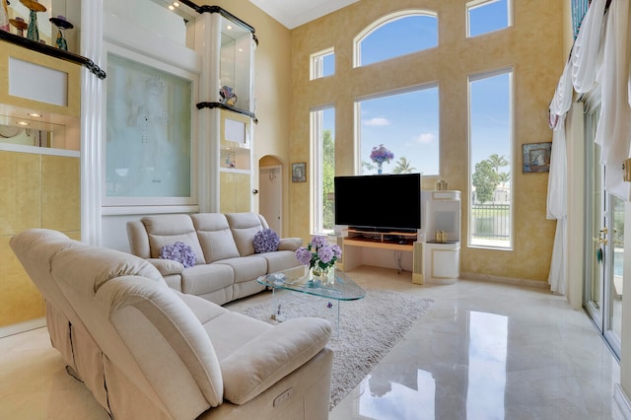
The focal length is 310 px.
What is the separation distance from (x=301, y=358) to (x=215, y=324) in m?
0.79

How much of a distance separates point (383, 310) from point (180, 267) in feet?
7.21

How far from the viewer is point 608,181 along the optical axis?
1837mm

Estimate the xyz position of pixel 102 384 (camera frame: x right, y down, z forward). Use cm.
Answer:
(-110, 90, 158)

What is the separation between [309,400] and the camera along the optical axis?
54.3 inches

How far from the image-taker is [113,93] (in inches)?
159

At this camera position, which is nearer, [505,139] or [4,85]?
[4,85]

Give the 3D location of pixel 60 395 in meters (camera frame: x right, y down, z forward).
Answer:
(-1.60, 1.17, 1.93)

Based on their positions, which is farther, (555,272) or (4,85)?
(555,272)

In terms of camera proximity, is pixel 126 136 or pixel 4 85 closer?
pixel 4 85

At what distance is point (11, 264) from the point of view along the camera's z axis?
2922 millimetres

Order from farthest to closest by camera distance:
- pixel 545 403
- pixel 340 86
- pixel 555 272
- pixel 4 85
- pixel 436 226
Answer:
pixel 340 86 > pixel 436 226 > pixel 555 272 > pixel 4 85 > pixel 545 403

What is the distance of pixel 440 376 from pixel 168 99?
4881 millimetres

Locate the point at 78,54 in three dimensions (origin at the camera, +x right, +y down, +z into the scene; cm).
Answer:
(-256, -168, 332)

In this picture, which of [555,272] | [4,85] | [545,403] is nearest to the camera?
[545,403]

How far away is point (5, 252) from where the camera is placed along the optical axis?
2.89 m

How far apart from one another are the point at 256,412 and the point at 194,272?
92.5 inches

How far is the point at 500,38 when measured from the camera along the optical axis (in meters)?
4.65

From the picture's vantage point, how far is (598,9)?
6.30 feet

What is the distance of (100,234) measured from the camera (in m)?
3.61

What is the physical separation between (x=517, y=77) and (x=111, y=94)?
566 centimetres

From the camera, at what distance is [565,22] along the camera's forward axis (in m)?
4.07

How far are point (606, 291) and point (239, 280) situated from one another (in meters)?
3.58
